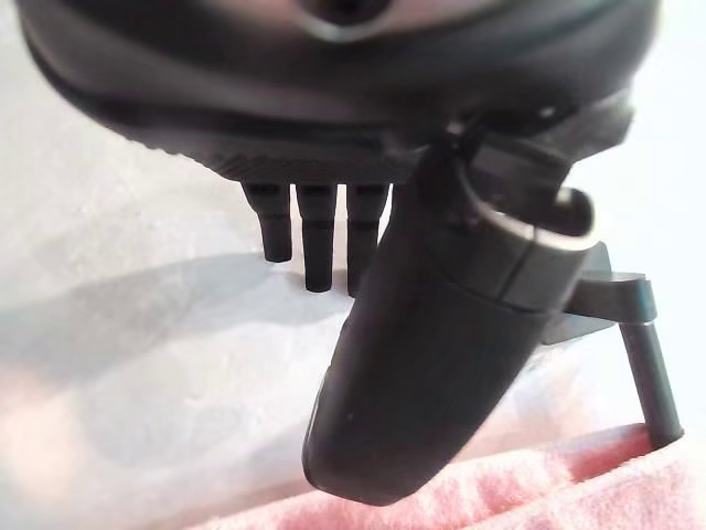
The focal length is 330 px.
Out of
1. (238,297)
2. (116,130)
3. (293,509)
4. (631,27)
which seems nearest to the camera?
(631,27)

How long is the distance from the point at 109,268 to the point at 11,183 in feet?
0.24

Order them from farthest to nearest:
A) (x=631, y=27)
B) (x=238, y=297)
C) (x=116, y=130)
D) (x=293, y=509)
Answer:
(x=238, y=297), (x=293, y=509), (x=116, y=130), (x=631, y=27)

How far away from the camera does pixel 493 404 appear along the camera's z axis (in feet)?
0.20

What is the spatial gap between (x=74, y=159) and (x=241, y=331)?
5.41 inches

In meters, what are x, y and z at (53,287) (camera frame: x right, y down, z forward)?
(-0.176, 0.006, 0.194)

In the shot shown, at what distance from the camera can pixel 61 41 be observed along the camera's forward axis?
0.05m

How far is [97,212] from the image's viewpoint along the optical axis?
0.638 ft

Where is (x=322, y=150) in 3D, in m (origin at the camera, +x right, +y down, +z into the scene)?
(-0.006, -0.023, 0.061)

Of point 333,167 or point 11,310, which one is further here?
point 11,310

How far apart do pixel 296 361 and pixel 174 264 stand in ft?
0.30

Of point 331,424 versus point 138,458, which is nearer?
point 331,424

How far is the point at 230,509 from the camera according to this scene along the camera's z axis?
18.4 centimetres

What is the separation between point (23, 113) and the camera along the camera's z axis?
0.615ft

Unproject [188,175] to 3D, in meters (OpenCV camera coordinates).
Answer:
(-0.098, -0.060, 0.197)

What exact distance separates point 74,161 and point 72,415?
144 millimetres

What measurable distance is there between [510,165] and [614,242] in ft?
0.74

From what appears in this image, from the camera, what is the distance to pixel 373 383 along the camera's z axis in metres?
0.07

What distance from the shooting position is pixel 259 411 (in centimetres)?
19.6

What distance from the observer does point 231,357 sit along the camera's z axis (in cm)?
20.1

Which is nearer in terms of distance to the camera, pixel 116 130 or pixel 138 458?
pixel 116 130

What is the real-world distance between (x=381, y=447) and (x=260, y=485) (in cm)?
15.0

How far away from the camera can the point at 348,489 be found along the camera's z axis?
0.08m
